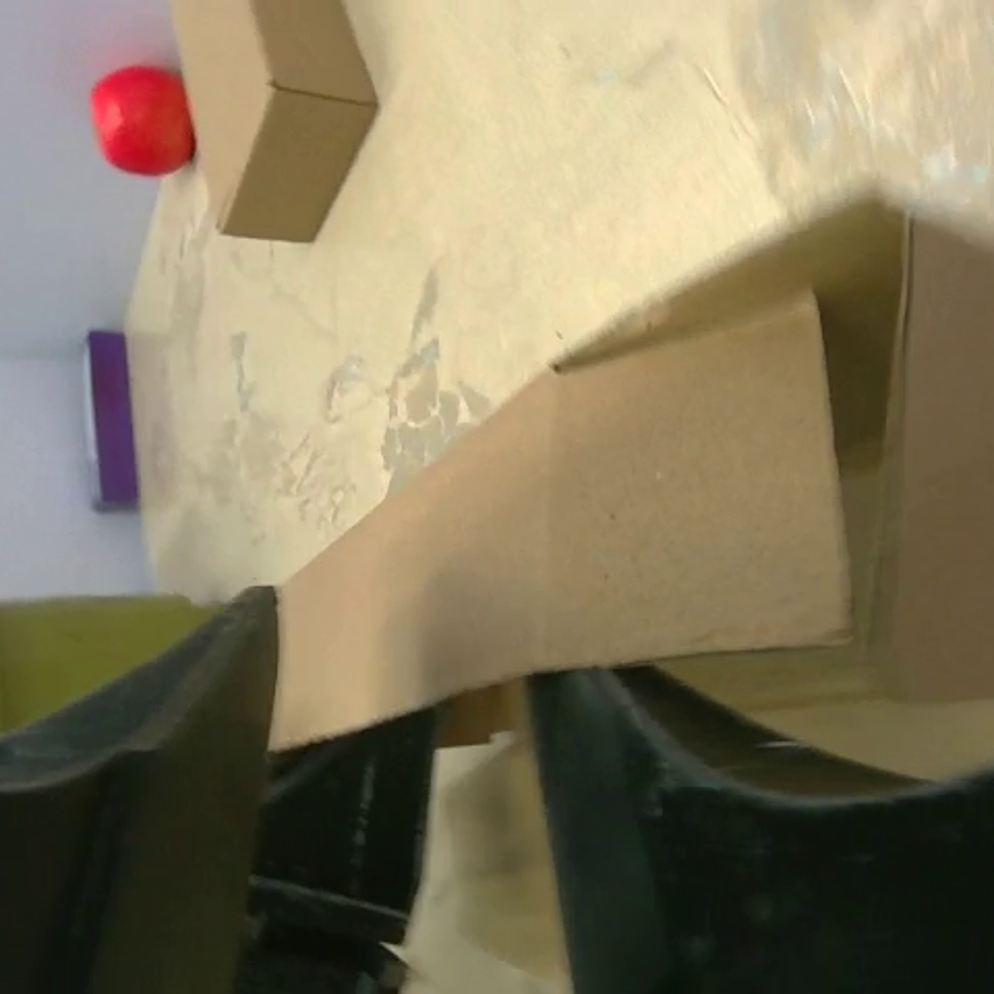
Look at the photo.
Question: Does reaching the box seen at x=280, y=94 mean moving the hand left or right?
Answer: left

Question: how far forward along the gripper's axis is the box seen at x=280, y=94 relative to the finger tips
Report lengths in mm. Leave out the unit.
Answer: 274

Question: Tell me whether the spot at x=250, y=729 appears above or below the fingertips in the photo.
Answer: below

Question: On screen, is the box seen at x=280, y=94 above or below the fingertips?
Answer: above

